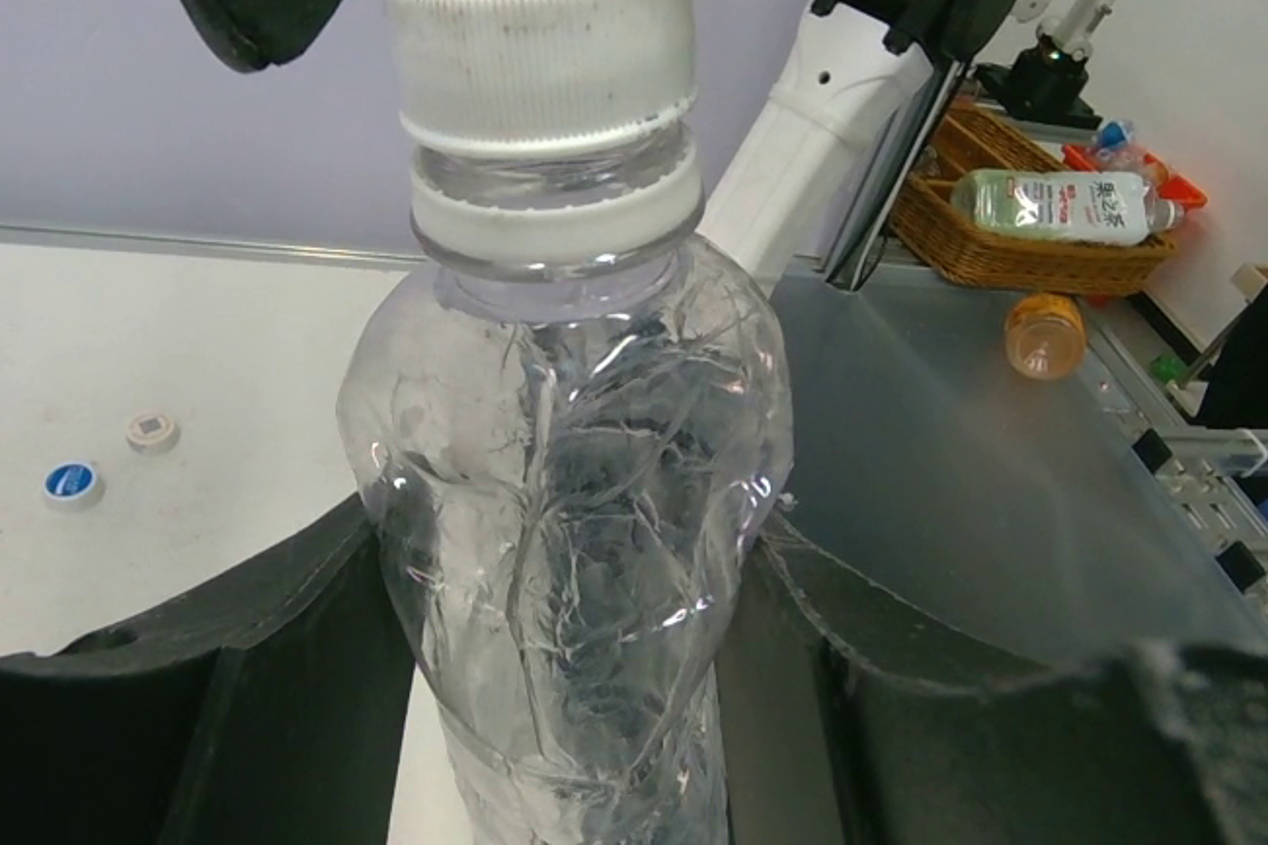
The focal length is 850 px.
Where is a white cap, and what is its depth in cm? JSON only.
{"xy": [541, 14], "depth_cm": 6.7}
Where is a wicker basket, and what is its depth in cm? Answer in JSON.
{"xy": [993, 260], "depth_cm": 84.8}
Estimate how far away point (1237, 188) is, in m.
2.101
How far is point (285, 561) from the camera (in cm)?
9.9
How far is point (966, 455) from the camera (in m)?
0.697
